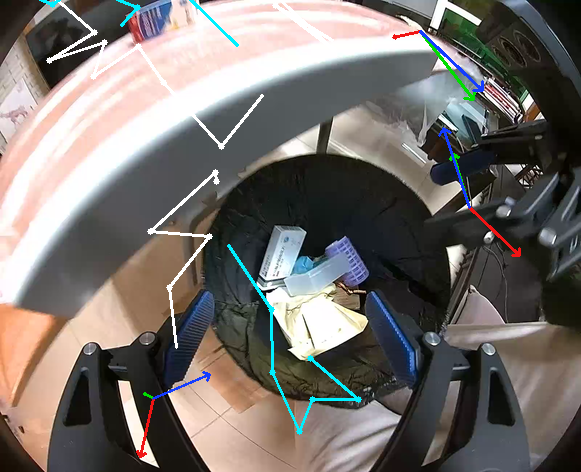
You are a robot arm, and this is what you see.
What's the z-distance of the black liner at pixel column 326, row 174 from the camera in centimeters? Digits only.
23.9
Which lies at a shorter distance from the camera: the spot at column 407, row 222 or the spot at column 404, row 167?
spot at column 407, row 222
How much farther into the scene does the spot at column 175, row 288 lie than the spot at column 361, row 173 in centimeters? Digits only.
55.8
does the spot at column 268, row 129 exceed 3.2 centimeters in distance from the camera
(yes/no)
yes
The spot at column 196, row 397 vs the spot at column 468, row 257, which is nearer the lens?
spot at column 196, row 397
